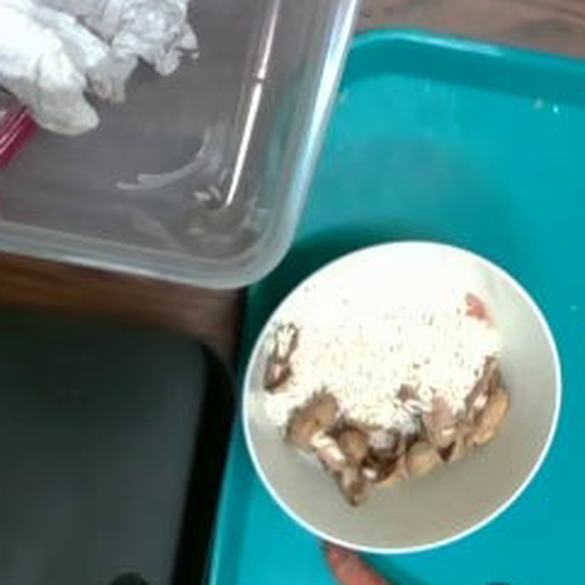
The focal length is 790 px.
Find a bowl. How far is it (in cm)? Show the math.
Position in the image: (421, 513)
Endpoints: (400, 243), (400, 552)
Span in pixels = 552 - 243 = 309 px
Real span ≈ 12.0 cm
Distance from the camera = focal length * real span / span in pixels = 790 * 12.0 / 309 = 30.7 cm
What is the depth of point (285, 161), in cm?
21.2
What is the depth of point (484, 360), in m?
0.32
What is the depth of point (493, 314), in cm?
31.5
